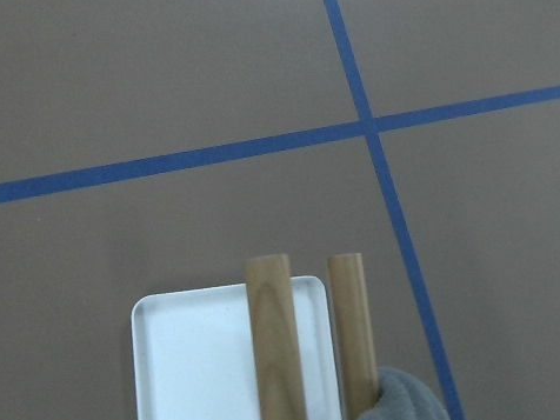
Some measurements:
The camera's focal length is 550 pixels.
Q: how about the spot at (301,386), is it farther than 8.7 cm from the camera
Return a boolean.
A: True
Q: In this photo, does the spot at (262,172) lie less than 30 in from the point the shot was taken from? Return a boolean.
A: True
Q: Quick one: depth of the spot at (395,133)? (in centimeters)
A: 36.0 cm
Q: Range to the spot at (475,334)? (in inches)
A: 13.6 in
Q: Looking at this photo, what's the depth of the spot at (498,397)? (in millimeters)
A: 341 mm
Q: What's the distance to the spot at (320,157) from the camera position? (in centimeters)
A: 33.9 cm
